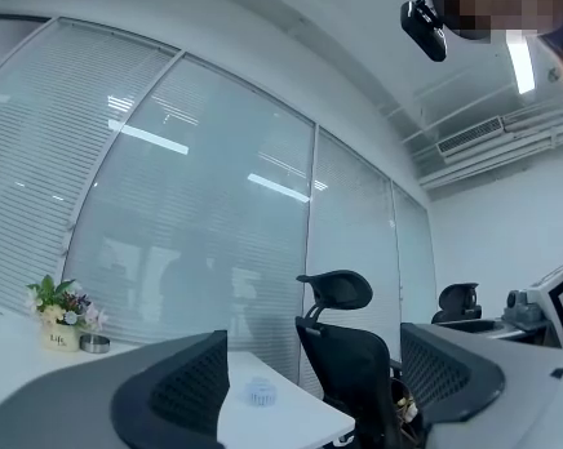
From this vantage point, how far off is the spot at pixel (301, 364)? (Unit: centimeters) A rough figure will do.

88 centimetres

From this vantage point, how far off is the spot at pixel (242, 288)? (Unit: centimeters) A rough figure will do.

88 centimetres

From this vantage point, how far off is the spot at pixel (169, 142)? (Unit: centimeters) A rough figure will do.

85 centimetres

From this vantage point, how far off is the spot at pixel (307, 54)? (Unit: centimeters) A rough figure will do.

169 centimetres

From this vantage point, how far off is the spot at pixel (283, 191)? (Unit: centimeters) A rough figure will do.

113 centimetres

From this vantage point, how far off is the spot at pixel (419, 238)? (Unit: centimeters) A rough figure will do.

200 centimetres

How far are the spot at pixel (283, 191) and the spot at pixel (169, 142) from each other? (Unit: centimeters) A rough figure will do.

65 centimetres

